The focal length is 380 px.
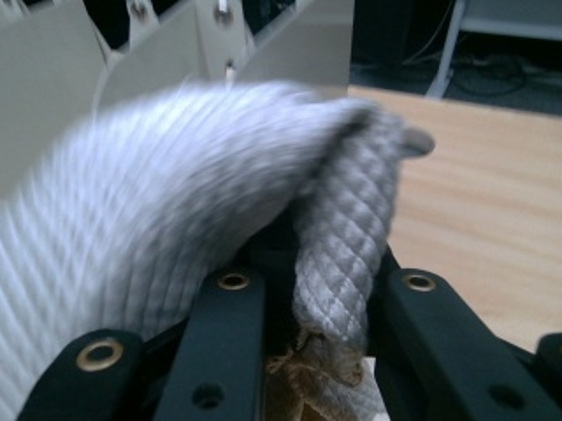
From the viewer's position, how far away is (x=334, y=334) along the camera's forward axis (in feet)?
0.243

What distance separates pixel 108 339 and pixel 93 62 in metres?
0.208

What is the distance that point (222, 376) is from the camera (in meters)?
0.052

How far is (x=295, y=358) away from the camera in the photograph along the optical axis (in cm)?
8.4

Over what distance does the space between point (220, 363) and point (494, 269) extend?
0.237 meters

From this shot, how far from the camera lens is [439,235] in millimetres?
264

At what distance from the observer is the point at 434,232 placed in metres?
0.267

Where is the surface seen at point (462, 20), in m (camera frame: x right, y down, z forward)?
(0.704, -0.739, 1.484)

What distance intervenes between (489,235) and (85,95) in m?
0.274

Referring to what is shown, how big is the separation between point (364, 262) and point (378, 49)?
169.2 centimetres

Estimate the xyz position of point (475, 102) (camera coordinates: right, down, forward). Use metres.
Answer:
(0.785, -0.437, 1.552)

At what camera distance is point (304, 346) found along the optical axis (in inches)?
3.23

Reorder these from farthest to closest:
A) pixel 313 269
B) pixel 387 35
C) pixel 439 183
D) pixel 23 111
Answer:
pixel 387 35 > pixel 439 183 > pixel 23 111 > pixel 313 269

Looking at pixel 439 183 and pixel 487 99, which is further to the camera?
pixel 487 99

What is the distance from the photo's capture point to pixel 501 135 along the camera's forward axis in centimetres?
34.2

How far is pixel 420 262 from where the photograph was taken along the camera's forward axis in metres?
0.250

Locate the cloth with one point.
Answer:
(165, 228)

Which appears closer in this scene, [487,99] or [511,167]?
[511,167]
